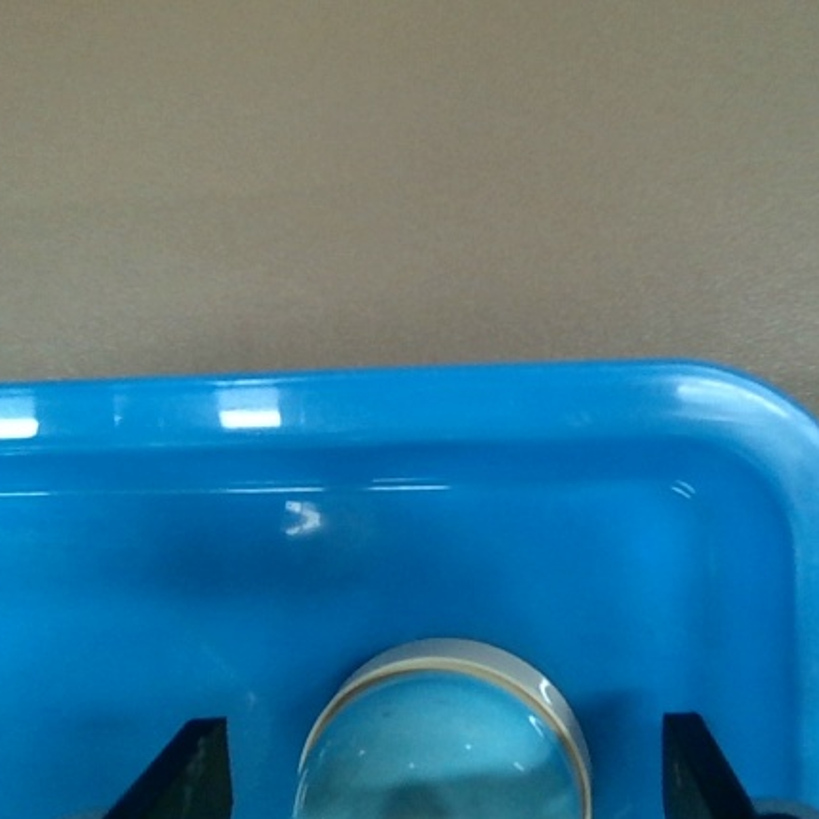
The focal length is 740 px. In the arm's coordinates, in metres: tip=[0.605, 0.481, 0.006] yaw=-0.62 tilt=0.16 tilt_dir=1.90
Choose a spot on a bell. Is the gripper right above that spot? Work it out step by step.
Bell: at (442, 772)
Where the gripper would land: (445, 728)
Offset right in the image: about 0.005 m
Offset up in the image: about 0.003 m
Image right, in the arm's axes = (cos(yaw), sin(yaw)) = (cos(-0.62), sin(-0.62)) = (0.814, -0.581)
Image up, in the arm's axes = (-sin(yaw), cos(yaw)) = (0.581, 0.814)
Move = offset right * image right + offset up * image up = 0.005 * (0.814, -0.581) + 0.003 * (0.581, 0.814) = (0.006, 0.000) m
New position = tip + move = (0.605, 0.481) + (0.006, 0.000) = (0.611, 0.481) m
Distance to move = sqrt(0.006^2 + 0.000^2) = 0.006 m
Lined up (within 0.02 m)? 0.006 < 0.02, so yes
